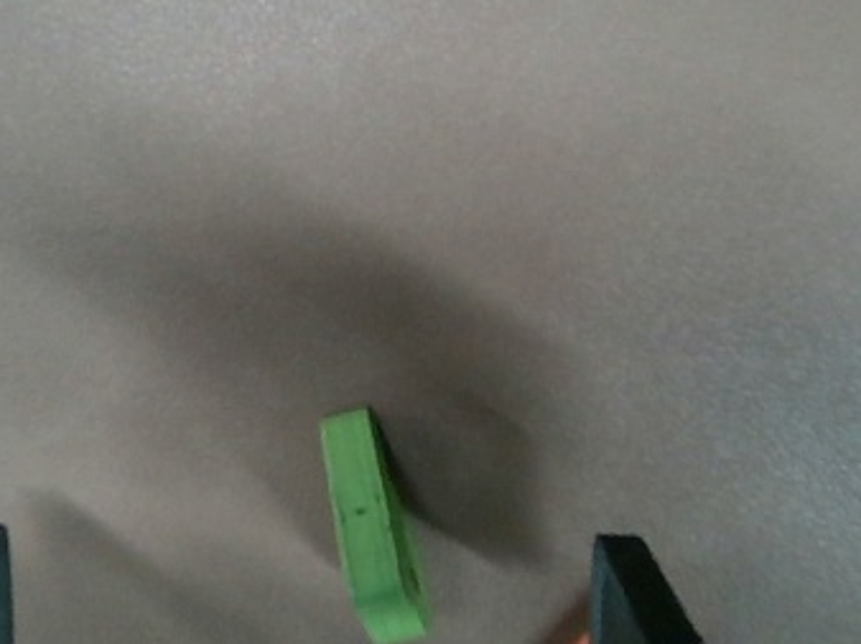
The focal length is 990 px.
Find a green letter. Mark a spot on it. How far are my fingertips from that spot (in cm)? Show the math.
Where the fingertips would meet: pixel (302, 580), depth ≈ 16.4 cm
Green letter: pixel (375, 525), depth ≈ 15.1 cm
Ahead = object depth - fingertip depth = 15.1 - 16.4 = -1.3 cm
Right of the fingertips ≈ 1.2 cm
Down from the fingertips ≈ -1.3 cm
Total distance = √(ahead² + right² + down²) = √((-1.3)² + 1.2² + (-1.3)²) = 2.2 cm
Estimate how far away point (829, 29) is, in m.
0.153
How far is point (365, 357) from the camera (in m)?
0.160
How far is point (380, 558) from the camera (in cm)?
14.8
